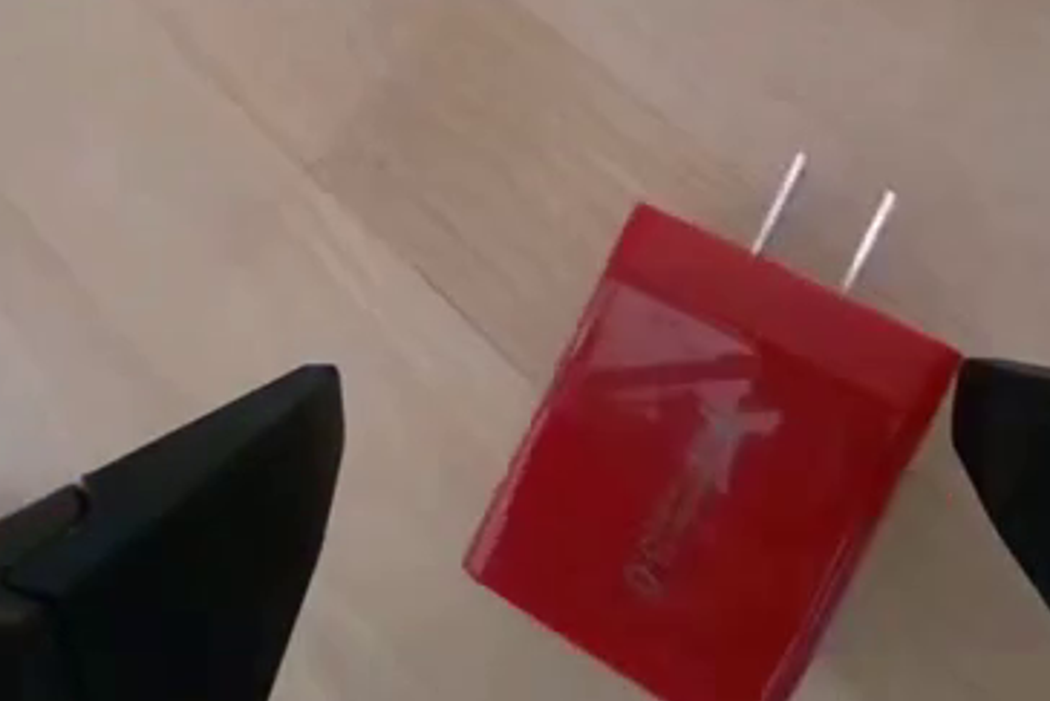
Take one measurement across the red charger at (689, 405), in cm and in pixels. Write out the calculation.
Physical span ≈ 4.4 cm
Endpoints: (568, 344), (884, 505)
Span in the image = √((884 − 568)² + (505 − 344)²) = 355 px
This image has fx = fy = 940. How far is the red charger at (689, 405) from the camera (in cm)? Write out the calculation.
Distance from the camera = focal length × physical span / span in the image = 940 × 4.4 / 355 = 11.7 cm
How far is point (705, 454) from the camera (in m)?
0.12
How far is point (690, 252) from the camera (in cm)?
12.2
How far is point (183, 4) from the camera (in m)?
0.18
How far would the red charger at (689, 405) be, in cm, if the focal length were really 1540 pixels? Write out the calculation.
Distance from the camera = focal length × physical span / span in the image = 1540 × 4.4 / 355 = 19.1 cm
